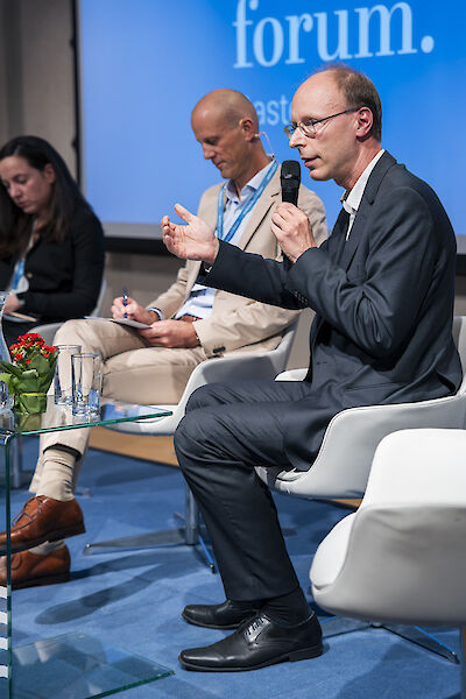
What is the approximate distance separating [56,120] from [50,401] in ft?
11.5

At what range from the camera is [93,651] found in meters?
2.88

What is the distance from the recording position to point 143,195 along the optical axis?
5457 millimetres

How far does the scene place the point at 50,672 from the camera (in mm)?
2764

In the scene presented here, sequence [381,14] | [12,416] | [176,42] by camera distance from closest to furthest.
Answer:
[12,416], [381,14], [176,42]

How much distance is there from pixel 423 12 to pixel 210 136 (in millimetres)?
1050

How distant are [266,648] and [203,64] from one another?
3172mm

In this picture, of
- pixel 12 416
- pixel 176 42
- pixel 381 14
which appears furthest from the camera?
pixel 176 42

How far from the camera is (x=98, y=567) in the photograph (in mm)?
3570

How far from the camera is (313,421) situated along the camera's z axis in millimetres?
2658

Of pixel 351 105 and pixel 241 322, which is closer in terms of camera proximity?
pixel 351 105

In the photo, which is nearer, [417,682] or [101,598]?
[417,682]

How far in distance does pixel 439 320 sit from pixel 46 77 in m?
3.97

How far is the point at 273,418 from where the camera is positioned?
2695mm

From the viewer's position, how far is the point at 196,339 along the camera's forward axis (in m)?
3.54

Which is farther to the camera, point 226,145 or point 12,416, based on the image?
point 226,145

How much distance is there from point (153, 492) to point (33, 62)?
2.87 metres

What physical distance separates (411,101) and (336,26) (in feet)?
1.73

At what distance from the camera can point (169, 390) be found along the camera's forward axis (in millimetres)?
3461

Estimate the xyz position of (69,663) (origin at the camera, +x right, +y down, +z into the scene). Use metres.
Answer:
(-0.45, 0.86, 2.81)

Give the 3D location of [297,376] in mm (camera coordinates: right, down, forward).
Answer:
(199, 84, 3148)

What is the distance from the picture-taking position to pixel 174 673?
8.98 ft

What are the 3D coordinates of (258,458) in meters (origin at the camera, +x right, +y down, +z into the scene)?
(0.07, 0.29, 2.74)
